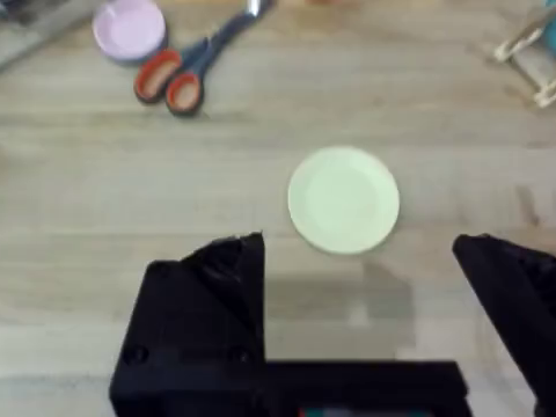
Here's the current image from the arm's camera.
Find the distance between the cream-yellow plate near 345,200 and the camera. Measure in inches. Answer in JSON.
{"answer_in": 17.5}
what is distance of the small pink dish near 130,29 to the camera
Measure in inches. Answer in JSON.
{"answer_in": 18.9}
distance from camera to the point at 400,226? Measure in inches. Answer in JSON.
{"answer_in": 17.4}
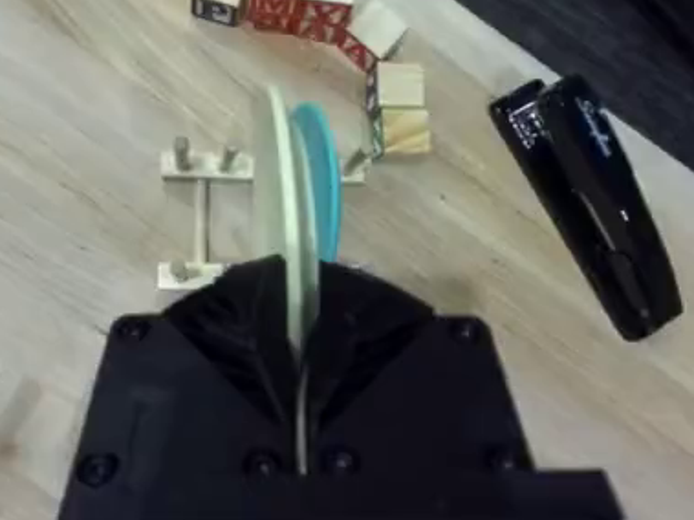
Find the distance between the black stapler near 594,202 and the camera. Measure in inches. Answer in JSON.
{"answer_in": 16.8}
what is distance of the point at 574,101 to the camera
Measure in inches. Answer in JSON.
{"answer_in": 16.0}
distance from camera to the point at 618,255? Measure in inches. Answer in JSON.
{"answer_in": 17.1}
